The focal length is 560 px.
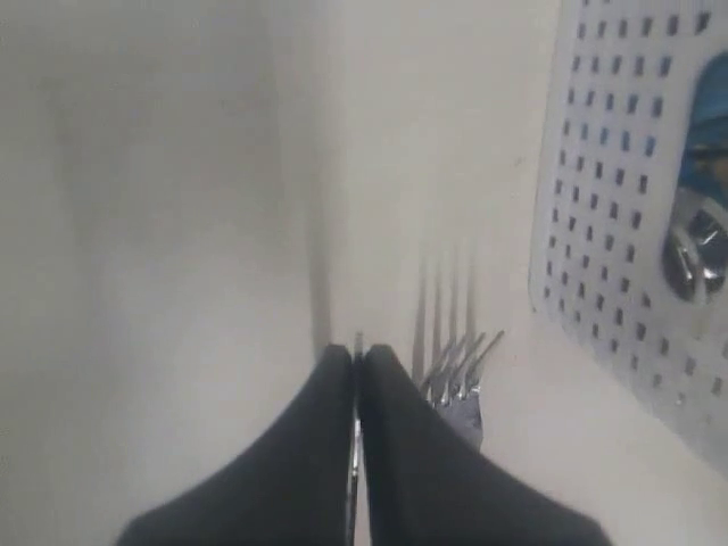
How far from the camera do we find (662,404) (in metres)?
0.138

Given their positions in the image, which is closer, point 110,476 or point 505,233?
point 110,476

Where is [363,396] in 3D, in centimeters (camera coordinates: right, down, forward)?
(0.0, 2.4, 9.2)

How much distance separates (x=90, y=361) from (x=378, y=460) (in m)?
0.101

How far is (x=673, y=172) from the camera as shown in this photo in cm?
12.6

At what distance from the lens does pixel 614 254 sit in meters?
0.148

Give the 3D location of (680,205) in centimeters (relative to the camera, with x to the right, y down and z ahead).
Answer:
(7.1, -0.9, 12.5)

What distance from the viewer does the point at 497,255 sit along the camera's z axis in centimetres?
18.1

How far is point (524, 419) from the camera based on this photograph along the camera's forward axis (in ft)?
0.689

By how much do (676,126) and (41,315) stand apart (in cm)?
15.3

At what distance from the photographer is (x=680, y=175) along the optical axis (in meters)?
0.124

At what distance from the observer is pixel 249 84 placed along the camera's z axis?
0.137 m

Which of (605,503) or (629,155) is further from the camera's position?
(605,503)

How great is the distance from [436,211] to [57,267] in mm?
102

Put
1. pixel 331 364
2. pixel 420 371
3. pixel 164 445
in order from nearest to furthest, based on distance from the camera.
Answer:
1. pixel 331 364
2. pixel 164 445
3. pixel 420 371

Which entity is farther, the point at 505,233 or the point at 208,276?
the point at 505,233

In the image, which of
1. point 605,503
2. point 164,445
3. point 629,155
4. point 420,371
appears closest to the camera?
point 629,155

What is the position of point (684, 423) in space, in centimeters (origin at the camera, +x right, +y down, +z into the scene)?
(7.5, 4.1, 13.2)

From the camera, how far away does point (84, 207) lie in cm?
13.3

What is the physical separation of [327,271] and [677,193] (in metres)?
0.089

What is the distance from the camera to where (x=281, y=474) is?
67 millimetres

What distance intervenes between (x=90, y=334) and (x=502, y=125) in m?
0.127

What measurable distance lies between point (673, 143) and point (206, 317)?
12.2 centimetres
